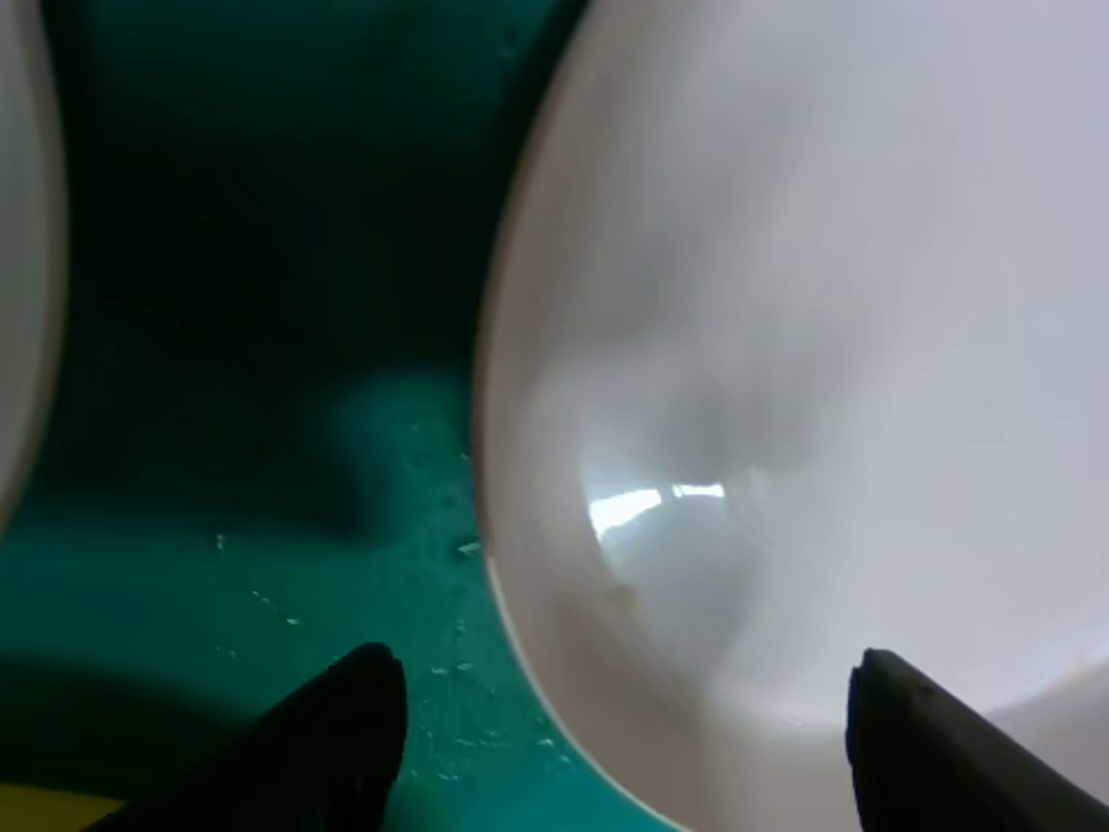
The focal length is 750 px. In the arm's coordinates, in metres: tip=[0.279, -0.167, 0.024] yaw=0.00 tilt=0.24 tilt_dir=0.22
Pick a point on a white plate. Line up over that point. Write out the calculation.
White plate: pixel (927, 347)
Going straight down, the gripper lands at: (582, 561)
Gap right in the picture: about 0.057 m
Gap up in the picture: about 0.032 m
Picture right, in the arm's axes = (cos(yaw), sin(yaw)) = (cos(0.00), sin(0.00)) = (1.000, 0.000)
Picture up, in the arm's axes = (-sin(yaw), cos(yaw)) = (0.000, 1.000)
Move = gap right * picture right + gap up * picture up = 0.057 * (1.000, 0.000) + 0.032 * (0.000, 1.000) = (0.057, 0.032) m
Target = tip + move = (0.279, -0.167) + (0.057, 0.032) = (0.336, -0.135) m
Distance to move = sqrt(0.057^2 + 0.032^2) = 0.065 m
Lined up already (within 0.02 m)? 0.065 >= 0.02, so no
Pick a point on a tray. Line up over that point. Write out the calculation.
Tray: pixel (232, 347)
Going straight down, the gripper lands at: (582, 561)
Gap right in the picture: about -0.045 m
Gap up in the picture: about 0.038 m
Picture right, in the arm's axes = (cos(yaw), sin(yaw)) = (cos(0.00), sin(0.00)) = (1.000, 0.000)
Picture up, in the arm's axes = (-sin(yaw), cos(yaw)) = (0.000, 1.000)
Move = gap right * picture right + gap up * picture up = -0.045 * (1.000, 0.000) + 0.038 * (0.000, 1.000) = (-0.045, 0.038) m
Target = tip + move = (0.279, -0.167) + (-0.045, 0.038) = (0.234, -0.129) m
Distance to move = sqrt((-0.045)^2 + 0.038^2) = 0.059 m
Lined up already (within 0.02 m)? 0.059 >= 0.02, so no
